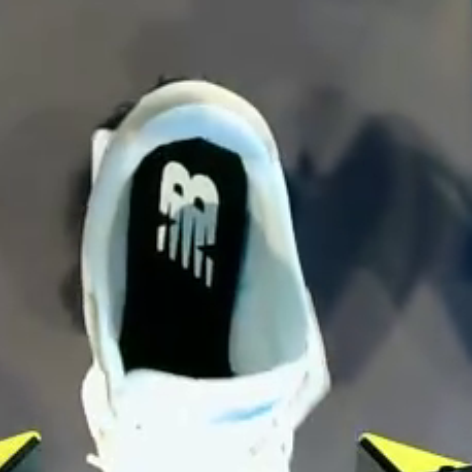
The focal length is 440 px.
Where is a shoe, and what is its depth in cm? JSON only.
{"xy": [207, 293], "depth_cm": 22.1}
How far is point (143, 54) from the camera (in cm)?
23.1
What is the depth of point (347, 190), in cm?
26.6
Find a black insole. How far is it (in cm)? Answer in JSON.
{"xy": [188, 188], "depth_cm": 20.7}
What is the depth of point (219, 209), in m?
0.208
